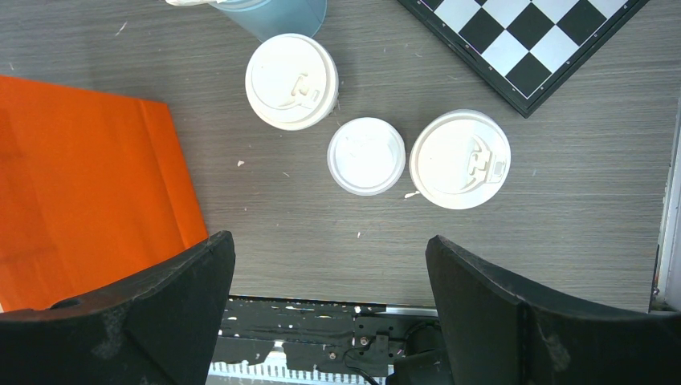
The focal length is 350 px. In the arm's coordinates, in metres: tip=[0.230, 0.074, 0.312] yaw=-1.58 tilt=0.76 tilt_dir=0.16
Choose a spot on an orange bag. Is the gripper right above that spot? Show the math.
Orange bag: at (100, 212)
Going straight down, the gripper lands at: (369, 182)
Offset right in the image ~ -0.246 m
Offset up in the image ~ -0.020 m
Image right, in the arm's axes = (cos(yaw), sin(yaw)) = (cos(-1.58), sin(-1.58)) = (-0.009, -1.000)
Image up, in the arm's axes = (-sin(yaw), cos(yaw)) = (1.000, -0.009)
Move = offset right * image right + offset up * image up = -0.246 * (-0.009, -1.000) + (-0.020) * (1.000, -0.009) = (-0.018, 0.246) m
Goal = tip + move = (0.230, 0.074) + (-0.018, 0.246) = (0.212, 0.320) m
Distance to move = sqrt((-0.018)**2 + 0.246**2) = 0.247 m
Lined up (within 0.02 m)? 0.247 >= 0.02, so no
